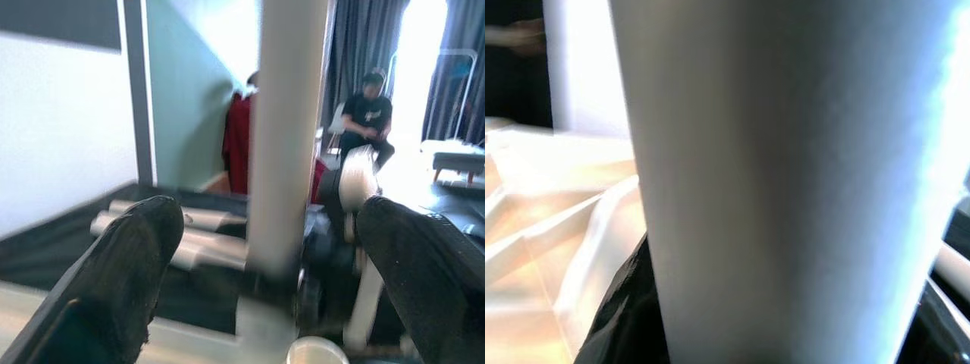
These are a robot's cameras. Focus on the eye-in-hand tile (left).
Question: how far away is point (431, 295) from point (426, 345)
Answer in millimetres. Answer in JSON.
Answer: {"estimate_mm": 12}

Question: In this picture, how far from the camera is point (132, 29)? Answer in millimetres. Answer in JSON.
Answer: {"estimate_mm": 848}

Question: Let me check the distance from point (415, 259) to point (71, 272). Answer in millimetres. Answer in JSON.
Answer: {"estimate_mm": 79}

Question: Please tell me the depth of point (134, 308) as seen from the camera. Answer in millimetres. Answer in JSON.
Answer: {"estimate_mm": 67}

